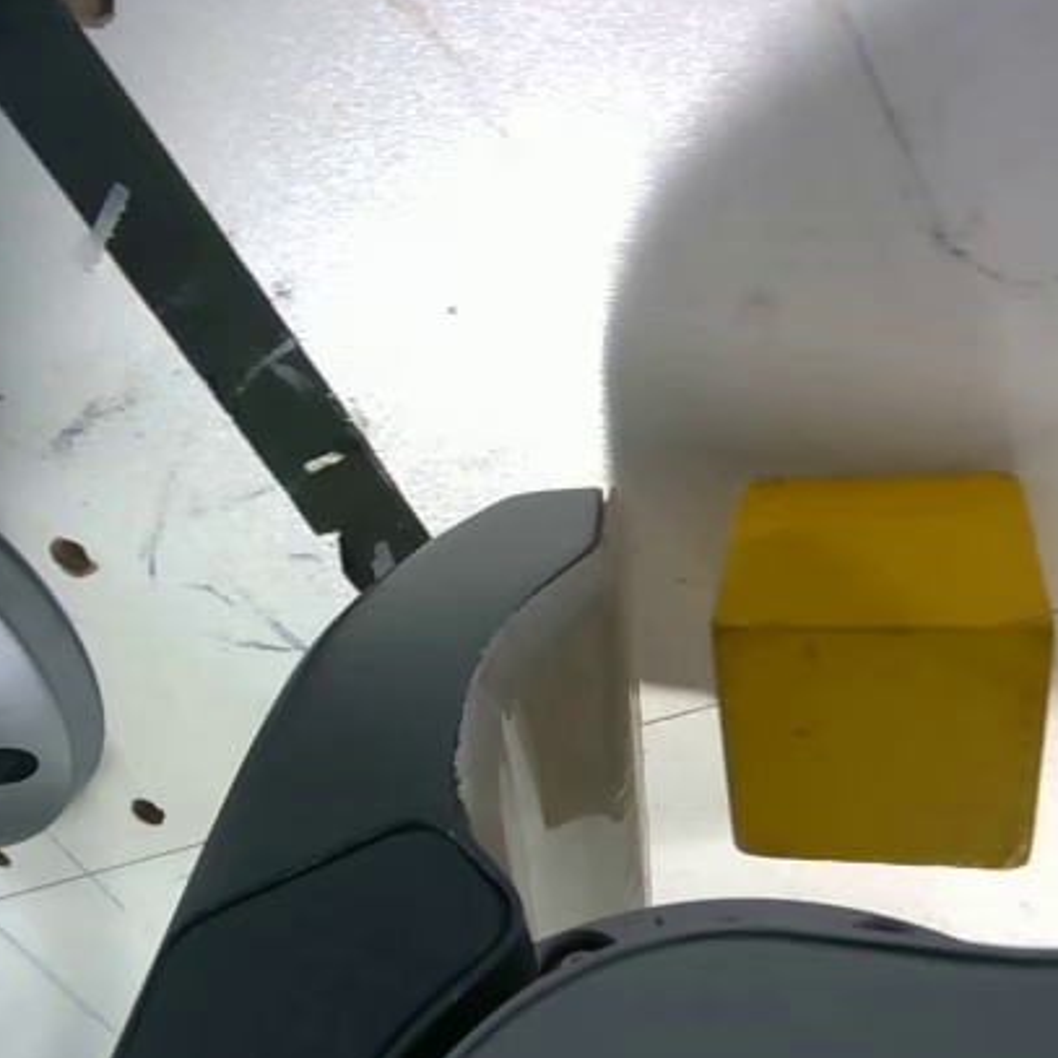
### How wide does the hand have to open to take the yellow cube?
A: 40 mm
B: 80 mm
A

### which one closer to camera, the narrow black strip or the yellow cube?
A: the yellow cube
B: the narrow black strip
A

### Work out how far the narrow black strip at pixel x=185, y=258 is from the yellow cube at pixel x=885, y=666.
A: 120 mm
B: 187 mm
A

